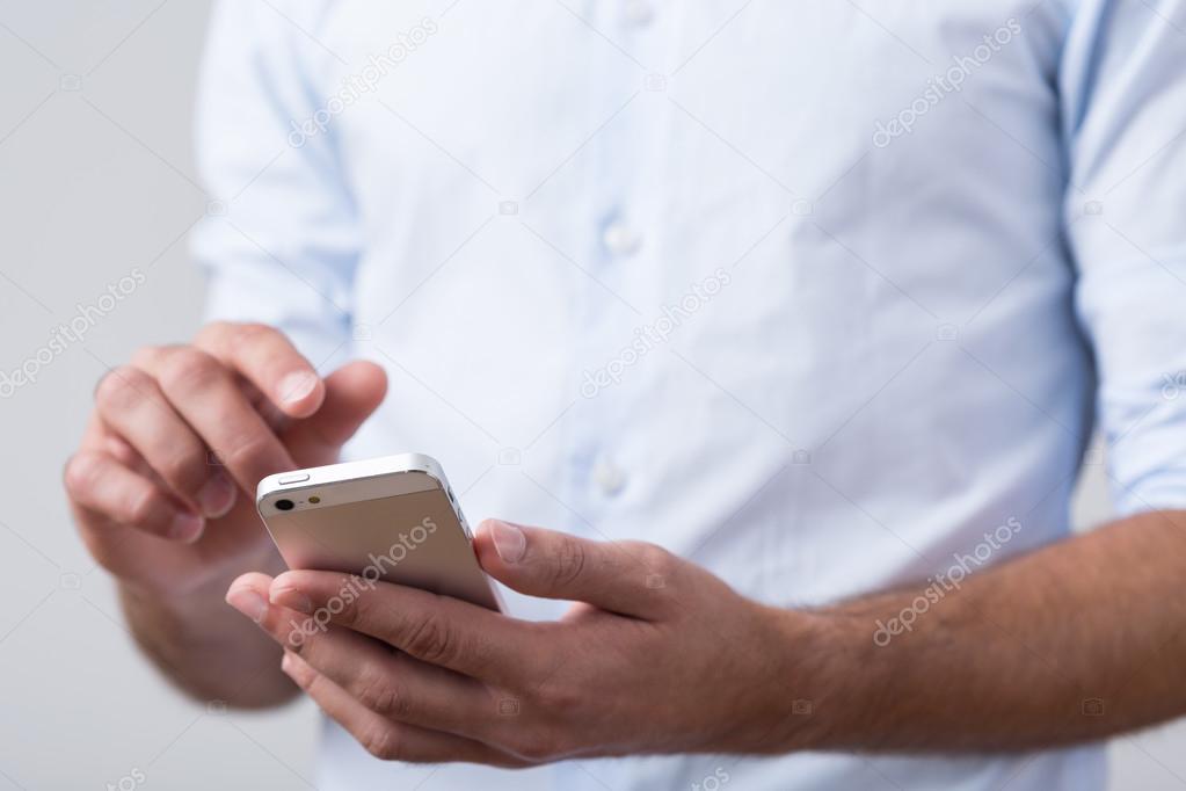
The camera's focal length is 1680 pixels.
What distance separates the mobile phone from the camera?
a) 2.51 m
b) 1.15 m
c) 0.52 m
d) 5.50 m
Answer: c
